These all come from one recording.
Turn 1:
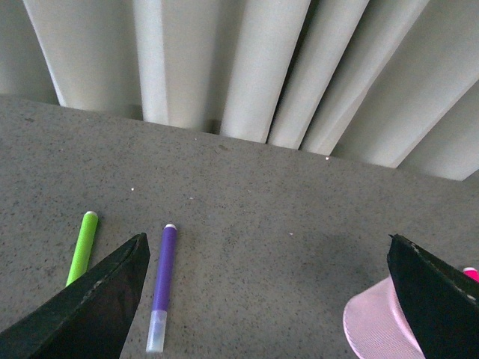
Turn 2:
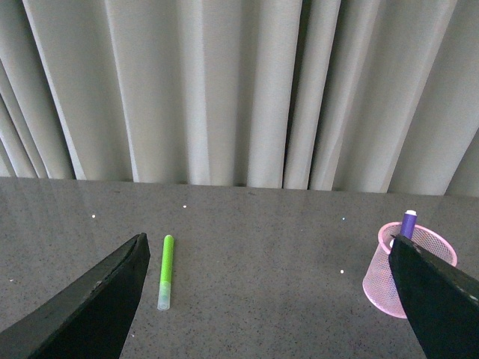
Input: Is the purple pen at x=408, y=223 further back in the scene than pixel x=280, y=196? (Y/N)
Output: N
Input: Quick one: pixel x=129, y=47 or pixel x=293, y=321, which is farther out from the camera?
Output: Pixel x=129, y=47, it's more distant.
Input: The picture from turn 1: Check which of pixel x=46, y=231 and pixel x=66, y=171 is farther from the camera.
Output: pixel x=66, y=171
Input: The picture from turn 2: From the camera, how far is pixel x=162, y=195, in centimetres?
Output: Pixel x=162, y=195 sits about 63 cm away.
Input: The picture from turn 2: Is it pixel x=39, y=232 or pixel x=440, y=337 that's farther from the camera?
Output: Probably pixel x=39, y=232.
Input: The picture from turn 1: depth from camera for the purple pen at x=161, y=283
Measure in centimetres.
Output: I'd say 31 cm.
